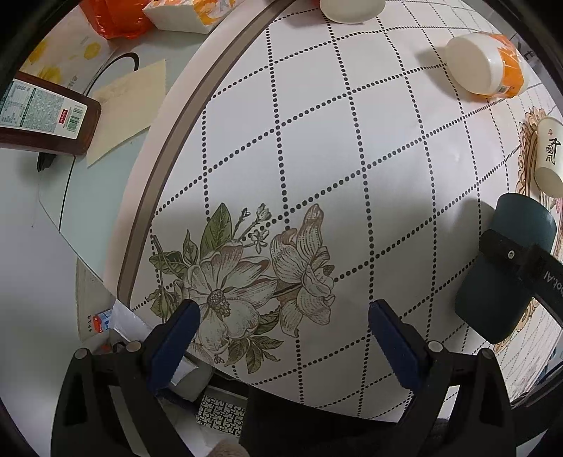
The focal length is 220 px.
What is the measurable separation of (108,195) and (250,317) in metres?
0.214

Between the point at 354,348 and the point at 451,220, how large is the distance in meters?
0.153

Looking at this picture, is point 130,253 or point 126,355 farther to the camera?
point 130,253

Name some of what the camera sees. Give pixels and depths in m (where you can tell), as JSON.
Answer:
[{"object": "paper cup", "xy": [549, 154]}, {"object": "white-and-orange jar", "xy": [487, 63]}, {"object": "round table", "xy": [317, 158], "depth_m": 0.166}]

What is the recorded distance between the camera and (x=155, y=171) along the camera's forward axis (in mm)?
180

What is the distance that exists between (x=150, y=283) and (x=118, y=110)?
0.218 metres

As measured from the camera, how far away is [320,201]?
0.170 metres

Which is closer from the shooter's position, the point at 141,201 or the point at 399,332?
the point at 399,332

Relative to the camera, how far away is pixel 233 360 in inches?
7.48

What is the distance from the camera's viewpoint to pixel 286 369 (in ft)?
0.613

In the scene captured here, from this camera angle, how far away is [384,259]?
6.64 inches

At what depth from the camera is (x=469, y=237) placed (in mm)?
158

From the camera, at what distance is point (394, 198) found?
0.163 meters

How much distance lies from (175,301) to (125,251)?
0.269 ft

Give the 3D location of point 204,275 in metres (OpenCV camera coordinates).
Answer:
(-0.071, 0.033, 0.186)

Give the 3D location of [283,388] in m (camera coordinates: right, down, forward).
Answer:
(0.001, 0.159, 0.190)

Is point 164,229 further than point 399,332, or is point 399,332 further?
point 164,229

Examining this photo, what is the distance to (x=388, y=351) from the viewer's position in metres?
0.084
